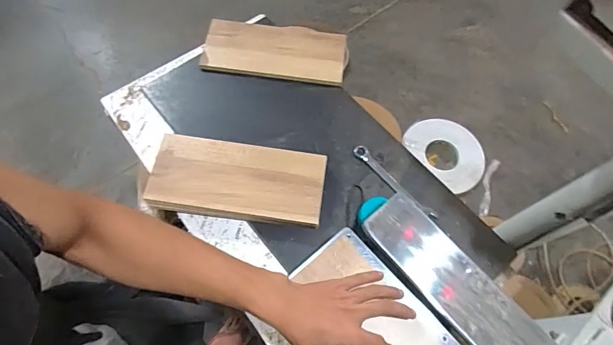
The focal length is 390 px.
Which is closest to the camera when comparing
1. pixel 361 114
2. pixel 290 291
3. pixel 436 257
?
pixel 290 291

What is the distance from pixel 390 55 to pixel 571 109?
0.867m

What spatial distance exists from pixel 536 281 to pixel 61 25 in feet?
7.704

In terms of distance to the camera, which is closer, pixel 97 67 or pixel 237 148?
pixel 237 148

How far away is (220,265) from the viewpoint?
0.448m

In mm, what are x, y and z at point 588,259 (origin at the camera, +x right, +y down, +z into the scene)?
(1055, 325, 1443)

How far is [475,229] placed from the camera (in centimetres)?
69.3

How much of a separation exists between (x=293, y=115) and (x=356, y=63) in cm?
119.2

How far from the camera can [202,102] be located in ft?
2.554

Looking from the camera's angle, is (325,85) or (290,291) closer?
(290,291)

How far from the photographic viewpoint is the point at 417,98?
185.3 cm

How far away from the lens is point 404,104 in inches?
71.70

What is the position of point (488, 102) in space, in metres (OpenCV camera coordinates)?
(0.935, -0.358, 1.983)

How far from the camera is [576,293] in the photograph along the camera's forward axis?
4.569 ft

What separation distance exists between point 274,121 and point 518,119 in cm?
162.2

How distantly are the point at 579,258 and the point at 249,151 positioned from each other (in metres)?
1.438

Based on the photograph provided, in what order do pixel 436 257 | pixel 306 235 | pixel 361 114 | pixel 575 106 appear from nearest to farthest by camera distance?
1. pixel 436 257
2. pixel 306 235
3. pixel 361 114
4. pixel 575 106

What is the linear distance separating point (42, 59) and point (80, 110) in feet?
1.144

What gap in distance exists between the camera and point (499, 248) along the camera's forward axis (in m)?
0.675

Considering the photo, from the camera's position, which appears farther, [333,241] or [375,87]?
[375,87]

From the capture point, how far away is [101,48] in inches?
71.23

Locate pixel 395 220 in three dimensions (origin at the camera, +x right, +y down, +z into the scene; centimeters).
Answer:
(13.5, 7.3, 58.2)

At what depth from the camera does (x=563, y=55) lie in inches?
71.58
